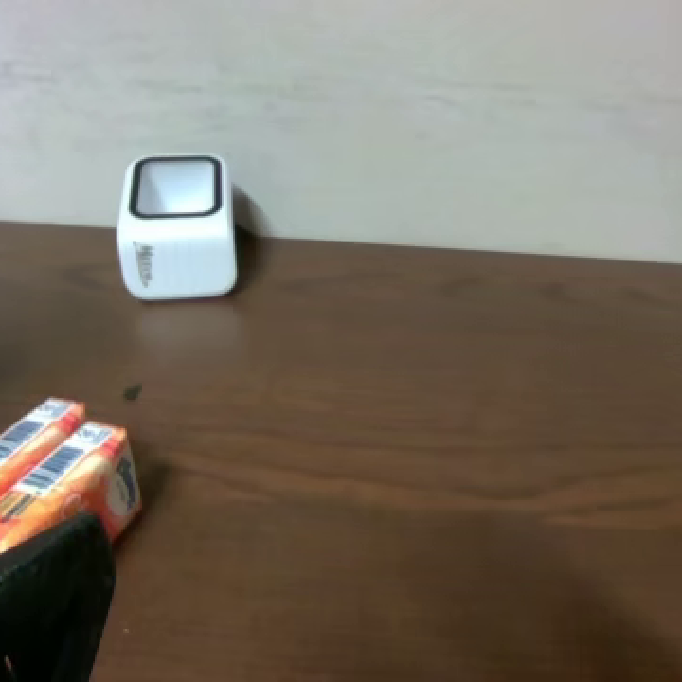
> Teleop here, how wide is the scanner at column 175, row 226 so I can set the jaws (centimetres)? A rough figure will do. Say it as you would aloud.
nine centimetres
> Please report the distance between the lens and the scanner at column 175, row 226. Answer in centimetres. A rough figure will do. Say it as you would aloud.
forty-eight centimetres
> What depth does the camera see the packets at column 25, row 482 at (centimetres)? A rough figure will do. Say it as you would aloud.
twenty-five centimetres
